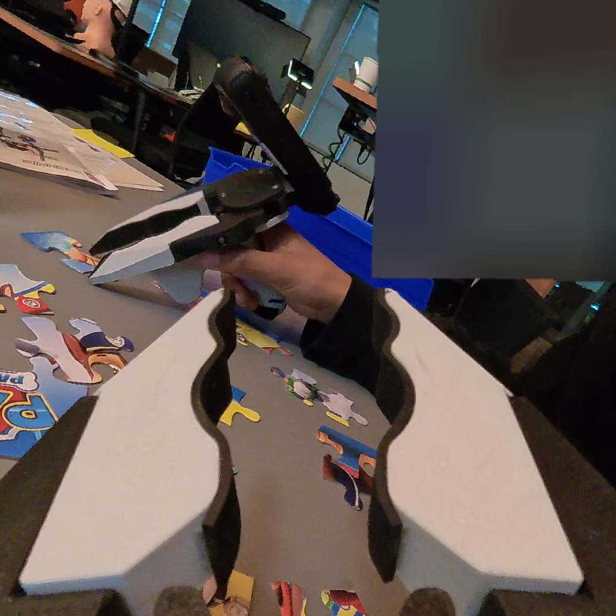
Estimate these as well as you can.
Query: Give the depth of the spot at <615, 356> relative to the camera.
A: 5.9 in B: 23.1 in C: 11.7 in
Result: C: 11.7 in
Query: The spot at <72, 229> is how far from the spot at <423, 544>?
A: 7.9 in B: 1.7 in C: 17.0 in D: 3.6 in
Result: C: 17.0 in
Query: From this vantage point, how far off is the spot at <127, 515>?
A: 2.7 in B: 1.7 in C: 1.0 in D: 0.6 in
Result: A: 2.7 in
